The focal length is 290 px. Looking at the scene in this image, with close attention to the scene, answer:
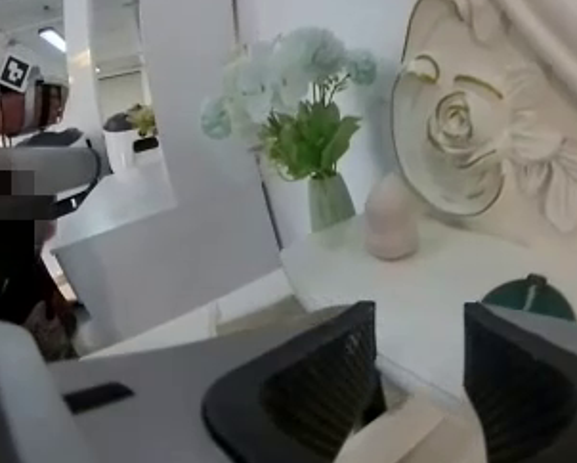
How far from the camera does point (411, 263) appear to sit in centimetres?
20.0

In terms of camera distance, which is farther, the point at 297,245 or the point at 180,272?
the point at 180,272

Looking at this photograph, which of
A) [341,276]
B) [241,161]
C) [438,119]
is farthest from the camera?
[241,161]

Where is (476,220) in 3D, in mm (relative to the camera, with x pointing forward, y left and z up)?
(193, -143, 3)

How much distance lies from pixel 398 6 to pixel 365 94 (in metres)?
0.121

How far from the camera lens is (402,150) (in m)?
0.235

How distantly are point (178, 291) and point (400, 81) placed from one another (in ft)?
2.772

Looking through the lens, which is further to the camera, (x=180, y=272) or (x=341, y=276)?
(x=180, y=272)

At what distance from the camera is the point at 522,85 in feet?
0.379

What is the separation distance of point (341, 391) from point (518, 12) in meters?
0.201

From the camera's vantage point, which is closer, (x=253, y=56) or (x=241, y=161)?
(x=253, y=56)

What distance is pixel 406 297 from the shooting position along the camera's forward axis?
174mm

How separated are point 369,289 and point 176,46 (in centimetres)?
76.9

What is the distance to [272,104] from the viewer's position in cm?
20.3

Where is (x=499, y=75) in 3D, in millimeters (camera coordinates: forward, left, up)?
(126, -124, 95)

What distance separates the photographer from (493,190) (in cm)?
16.4

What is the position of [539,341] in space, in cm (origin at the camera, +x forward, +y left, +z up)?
(6.0, -6.5, -3.6)

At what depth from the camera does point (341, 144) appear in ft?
0.962

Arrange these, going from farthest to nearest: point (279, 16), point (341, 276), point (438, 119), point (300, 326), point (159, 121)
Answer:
point (159, 121) > point (279, 16) > point (341, 276) > point (438, 119) > point (300, 326)

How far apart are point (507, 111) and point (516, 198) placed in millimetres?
63

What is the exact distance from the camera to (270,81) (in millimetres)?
205

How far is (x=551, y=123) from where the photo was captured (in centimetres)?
11.2
